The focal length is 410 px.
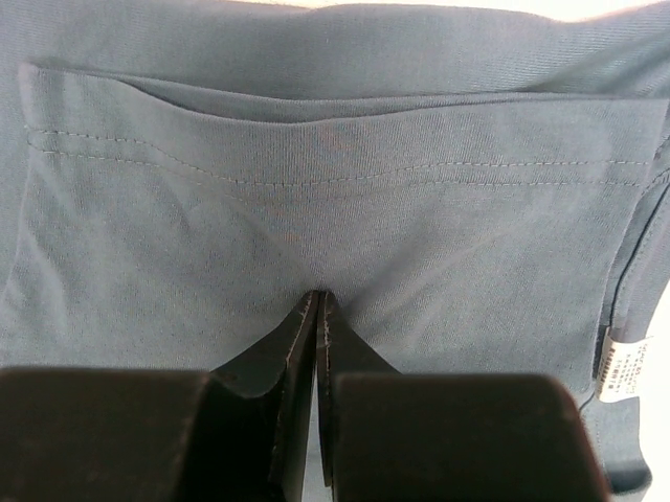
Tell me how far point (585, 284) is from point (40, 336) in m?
0.193

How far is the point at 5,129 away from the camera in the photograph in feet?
0.394

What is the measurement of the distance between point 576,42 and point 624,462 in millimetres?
173

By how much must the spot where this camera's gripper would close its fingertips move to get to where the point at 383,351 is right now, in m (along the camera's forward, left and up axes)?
(0.000, -0.024, -0.018)

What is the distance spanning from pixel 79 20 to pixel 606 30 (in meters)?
0.147

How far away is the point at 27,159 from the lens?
0.124m

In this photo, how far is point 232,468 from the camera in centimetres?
4.0

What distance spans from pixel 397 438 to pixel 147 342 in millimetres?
137

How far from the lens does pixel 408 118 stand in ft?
0.399

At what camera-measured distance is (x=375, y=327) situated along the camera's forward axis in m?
0.146

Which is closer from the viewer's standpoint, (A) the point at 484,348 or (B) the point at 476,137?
(B) the point at 476,137

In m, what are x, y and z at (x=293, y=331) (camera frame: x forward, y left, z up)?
(0.107, 0.011, -0.019)

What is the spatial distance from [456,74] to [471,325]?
84 millimetres

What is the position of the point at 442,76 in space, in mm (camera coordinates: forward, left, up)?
(119, -31, 53)

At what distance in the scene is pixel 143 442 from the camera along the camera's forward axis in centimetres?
3.1

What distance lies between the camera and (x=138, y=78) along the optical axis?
11.6 cm

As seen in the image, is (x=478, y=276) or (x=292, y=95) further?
(x=478, y=276)

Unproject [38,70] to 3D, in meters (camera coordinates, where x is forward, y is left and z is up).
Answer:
(0.114, 0.083, 0.052)

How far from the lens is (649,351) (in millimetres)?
156

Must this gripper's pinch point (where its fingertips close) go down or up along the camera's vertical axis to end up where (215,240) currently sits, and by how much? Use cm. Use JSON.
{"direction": "up", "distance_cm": 2.2}

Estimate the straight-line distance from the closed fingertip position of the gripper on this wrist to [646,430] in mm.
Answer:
154

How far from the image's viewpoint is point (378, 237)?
0.135 metres

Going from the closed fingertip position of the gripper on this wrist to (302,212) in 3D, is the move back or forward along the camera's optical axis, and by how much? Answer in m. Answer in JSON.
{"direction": "back", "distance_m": 0.019}

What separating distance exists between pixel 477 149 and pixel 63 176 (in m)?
0.129
